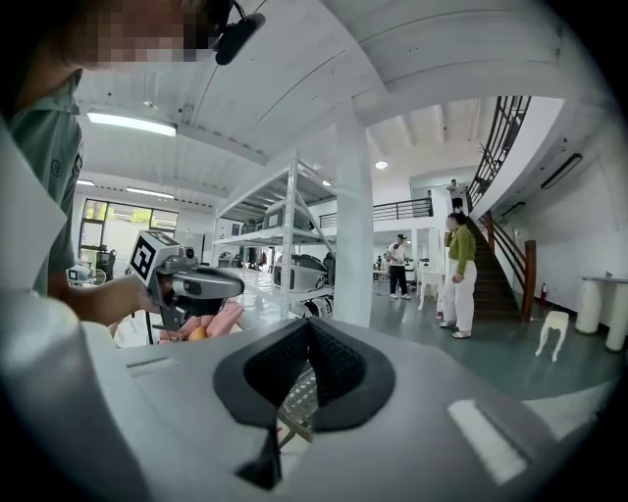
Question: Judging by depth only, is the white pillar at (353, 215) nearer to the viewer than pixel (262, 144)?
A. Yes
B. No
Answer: A

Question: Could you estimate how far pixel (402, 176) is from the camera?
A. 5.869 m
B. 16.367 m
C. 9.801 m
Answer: A

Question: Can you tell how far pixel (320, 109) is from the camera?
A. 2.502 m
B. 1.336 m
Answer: B

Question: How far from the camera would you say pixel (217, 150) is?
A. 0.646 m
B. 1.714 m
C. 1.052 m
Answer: B

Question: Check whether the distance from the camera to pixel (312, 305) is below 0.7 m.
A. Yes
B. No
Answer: B

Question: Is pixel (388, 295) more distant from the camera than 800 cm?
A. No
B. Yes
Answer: A

